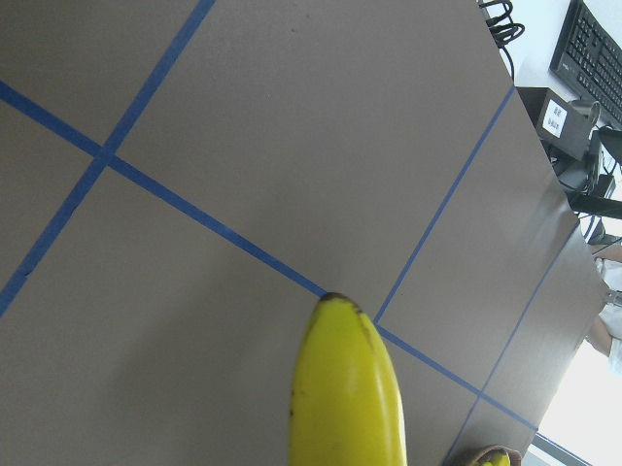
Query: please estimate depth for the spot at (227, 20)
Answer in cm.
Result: approx. 37.0 cm
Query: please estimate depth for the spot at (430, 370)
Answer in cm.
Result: approx. 72.1 cm
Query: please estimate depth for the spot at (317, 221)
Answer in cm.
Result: approx. 48.9 cm
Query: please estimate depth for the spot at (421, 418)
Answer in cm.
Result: approx. 74.7 cm
